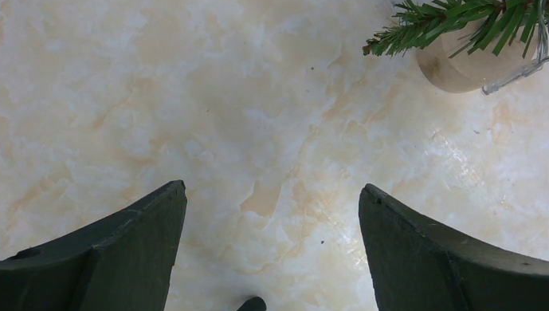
Q1. Estimate how far the spot at pixel [2, 141] lies from the spot at pixel [176, 44] in the physical scene.
1: 19.1 cm
2: 9.9 cm
A1. 1

Q2. Find the depth of the spot at pixel [248, 153].
1: 44.7 cm
2: 62.9 cm
3: 31.7 cm
A2. 3

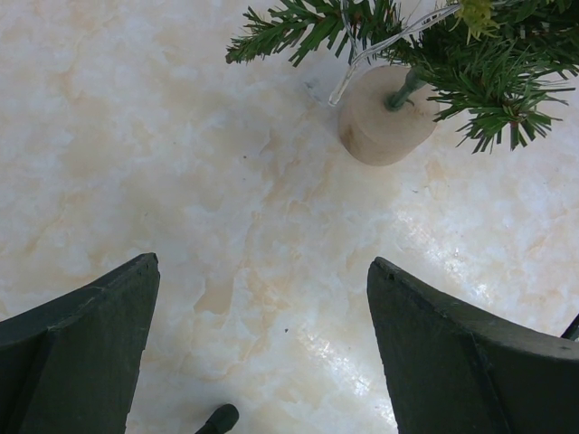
Q3. Estimate how far the spot at pixel [52, 134] lies from the spot at pixel [2, 115] in the physical scene.
1: 8.6 cm
2: 5.3 cm
A3. 2

Q4. Find the depth of the spot at pixel [2, 115].
1: 72.6 cm
2: 34.3 cm
3: 16.2 cm
A4. 2

